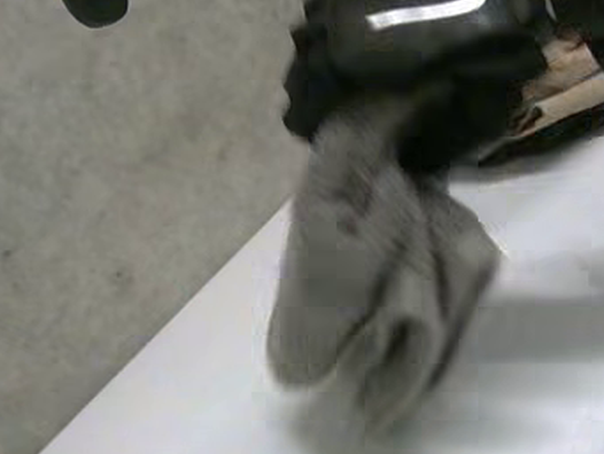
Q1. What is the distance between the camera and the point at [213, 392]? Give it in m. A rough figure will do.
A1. 0.60 m.

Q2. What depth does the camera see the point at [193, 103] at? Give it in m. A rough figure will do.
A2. 0.86 m.

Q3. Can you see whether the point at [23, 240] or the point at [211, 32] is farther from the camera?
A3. The point at [211, 32].

